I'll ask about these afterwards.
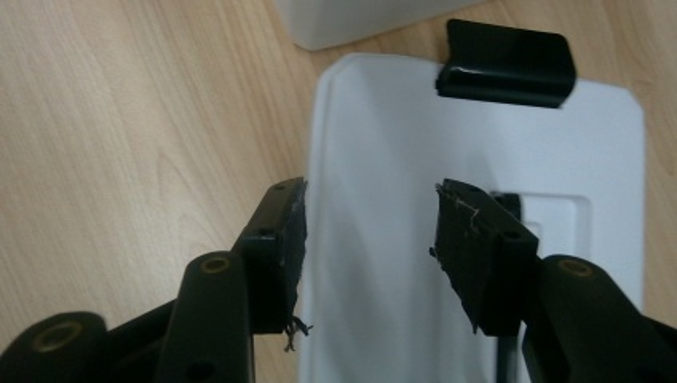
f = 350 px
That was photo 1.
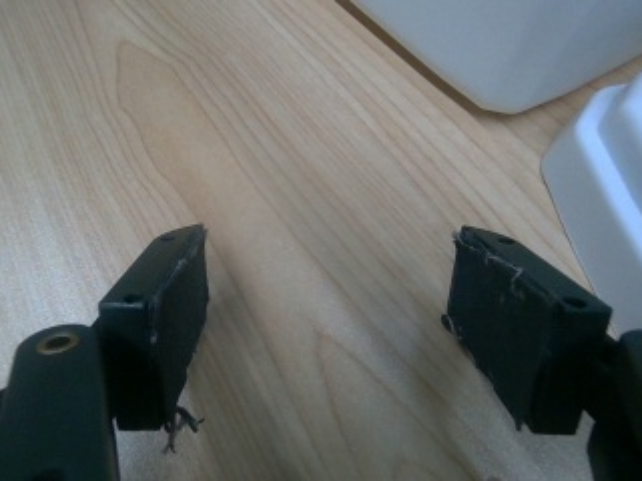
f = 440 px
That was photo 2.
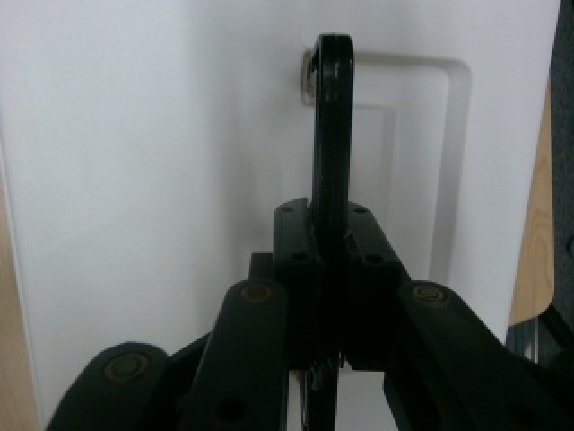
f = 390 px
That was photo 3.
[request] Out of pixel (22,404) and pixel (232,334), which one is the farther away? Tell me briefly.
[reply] Pixel (22,404) is the farther one.
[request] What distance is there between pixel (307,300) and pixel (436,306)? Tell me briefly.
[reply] I get 0.025 m.
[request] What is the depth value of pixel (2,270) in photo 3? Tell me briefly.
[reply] It's 0.263 m away.
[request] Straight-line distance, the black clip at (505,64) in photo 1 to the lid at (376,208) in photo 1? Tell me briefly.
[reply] Roughly 0.090 m.
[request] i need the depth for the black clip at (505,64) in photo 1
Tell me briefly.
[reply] Roughly 0.160 m.
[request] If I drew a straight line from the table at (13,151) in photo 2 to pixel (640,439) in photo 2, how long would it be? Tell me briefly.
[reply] Best guess: 0.158 m.
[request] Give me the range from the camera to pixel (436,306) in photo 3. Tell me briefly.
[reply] Somewhere near 0.071 m.
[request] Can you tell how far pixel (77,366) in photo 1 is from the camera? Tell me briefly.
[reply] I'd estimate 0.049 m.
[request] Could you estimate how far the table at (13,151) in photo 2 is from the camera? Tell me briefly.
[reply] It's roughly 0.125 m from the lens.
